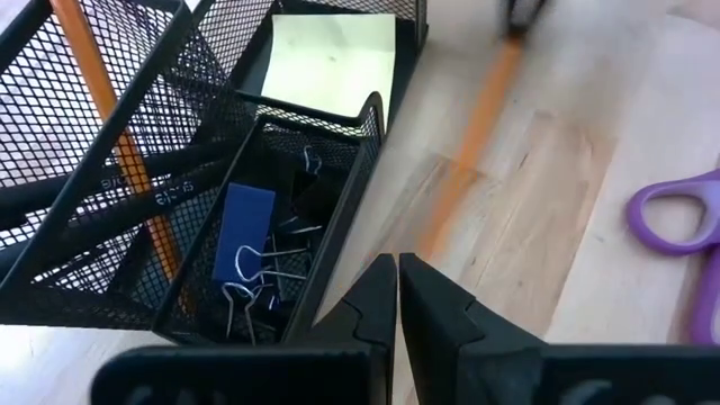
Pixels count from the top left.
the upright orange pencil at 93,77 depth value: 12.3 centimeters
the spot at 98,300 depth value: 12.1 centimeters
the spot at 438,219 depth value: 18.1 centimeters
the spot at 690,245 depth value: 15.7 centimeters
the spot at 37,336 depth value: 18.2 centimeters
the spot at 264,241 depth value: 15.7 centimeters
